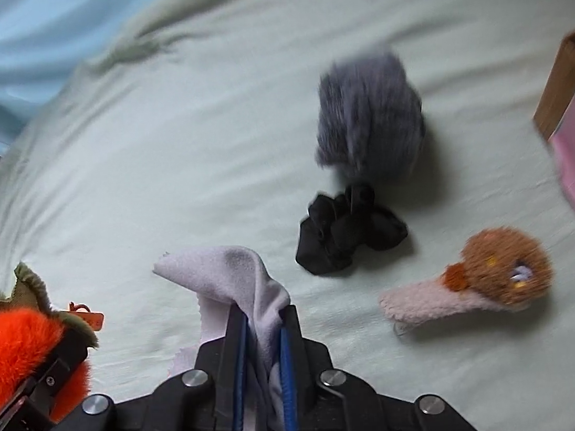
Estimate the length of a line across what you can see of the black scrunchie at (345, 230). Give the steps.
Real size ≈ 7.3 cm
Edges: (297, 247), (385, 207)
Size in the image = √((385 - 297)² + (247 - 207)²) = 97 px
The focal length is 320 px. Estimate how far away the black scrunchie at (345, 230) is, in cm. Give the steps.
Distance = focal length × real size / size in the image = 320 × 7.3 / 97 = 24.1 cm
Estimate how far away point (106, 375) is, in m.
0.314
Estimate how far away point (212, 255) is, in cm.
14.1
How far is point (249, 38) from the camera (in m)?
0.348
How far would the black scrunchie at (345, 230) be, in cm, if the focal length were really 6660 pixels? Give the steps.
Distance = focal length × real size / size in the image = 6660 × 7.3 / 97 = 501.2 cm
